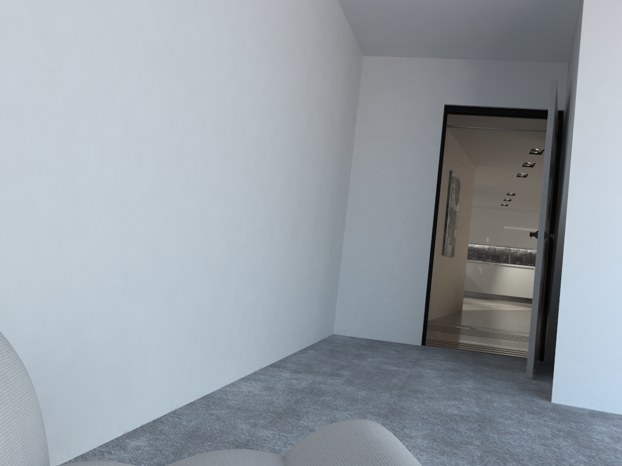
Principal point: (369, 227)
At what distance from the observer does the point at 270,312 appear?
3.06 metres

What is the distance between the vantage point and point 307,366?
3.19 metres

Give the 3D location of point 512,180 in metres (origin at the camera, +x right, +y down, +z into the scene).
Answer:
(2.73, -0.90, 10.24)

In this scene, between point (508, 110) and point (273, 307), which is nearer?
point (273, 307)

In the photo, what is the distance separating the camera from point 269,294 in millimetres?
3020

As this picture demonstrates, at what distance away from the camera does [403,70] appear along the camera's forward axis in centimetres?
474

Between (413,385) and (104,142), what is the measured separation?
2.07 metres

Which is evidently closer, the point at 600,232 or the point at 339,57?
the point at 600,232

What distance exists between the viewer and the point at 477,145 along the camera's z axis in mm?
7723

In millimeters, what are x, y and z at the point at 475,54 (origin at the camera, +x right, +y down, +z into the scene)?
(903, -1469, 4538)

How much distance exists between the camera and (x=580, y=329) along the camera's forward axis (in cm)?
290

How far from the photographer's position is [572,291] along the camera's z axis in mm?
2931

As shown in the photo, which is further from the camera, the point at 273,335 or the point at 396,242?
the point at 396,242

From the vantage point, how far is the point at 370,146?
474 cm

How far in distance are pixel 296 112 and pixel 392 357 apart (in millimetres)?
1828

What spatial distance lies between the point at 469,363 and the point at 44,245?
3.09 meters

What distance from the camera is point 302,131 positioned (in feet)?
10.9

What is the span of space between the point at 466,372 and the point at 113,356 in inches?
94.7

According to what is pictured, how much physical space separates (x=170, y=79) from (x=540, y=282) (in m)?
2.75

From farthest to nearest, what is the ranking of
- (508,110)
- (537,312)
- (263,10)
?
(508,110) > (537,312) > (263,10)

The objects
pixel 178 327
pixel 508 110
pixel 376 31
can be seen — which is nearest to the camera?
pixel 178 327

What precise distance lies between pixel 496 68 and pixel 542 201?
1557mm

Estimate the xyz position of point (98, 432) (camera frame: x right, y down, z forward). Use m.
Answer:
(-0.84, 0.63, 1.65)
